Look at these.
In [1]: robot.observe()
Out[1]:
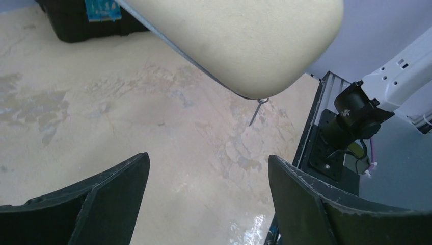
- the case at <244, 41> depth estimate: 9.6 cm
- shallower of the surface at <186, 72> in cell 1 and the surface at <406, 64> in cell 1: the surface at <406, 64> in cell 1
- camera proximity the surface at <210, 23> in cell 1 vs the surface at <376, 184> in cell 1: the surface at <210, 23> in cell 1
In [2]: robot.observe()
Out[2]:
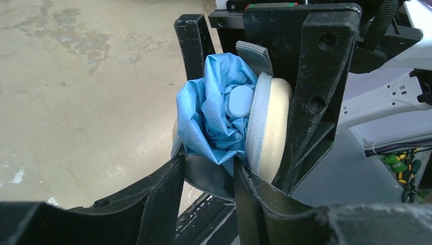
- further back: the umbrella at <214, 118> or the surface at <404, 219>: the umbrella at <214, 118>
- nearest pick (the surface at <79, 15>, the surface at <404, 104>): the surface at <404, 104>
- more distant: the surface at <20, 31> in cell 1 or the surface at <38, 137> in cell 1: the surface at <20, 31> in cell 1
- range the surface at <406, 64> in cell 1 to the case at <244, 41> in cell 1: 35.5 cm
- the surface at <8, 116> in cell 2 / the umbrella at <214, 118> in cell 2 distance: 47.8 cm
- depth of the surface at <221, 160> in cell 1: 40.4 cm
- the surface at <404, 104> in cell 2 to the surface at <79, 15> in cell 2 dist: 69.7 cm
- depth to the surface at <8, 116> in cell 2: 39.9 cm
